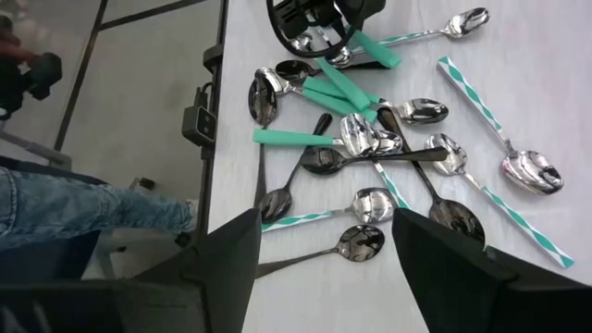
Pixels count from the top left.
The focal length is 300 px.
Query: How far in the gripper's pointing direction does the teal handle at (356, 96) lie beyond the fingertips? (in mm) Just the number.
Result: 298
Query: How far are you from the spoon at (358, 246)? Measure from the fingertips. (in mm) Just the number.
Result: 239
Query: What two moves in the plane at right angles to the fingers would put the TCP in line with the teal handle at (356, 96)? (in mm)
Result: 65 right, 7 up
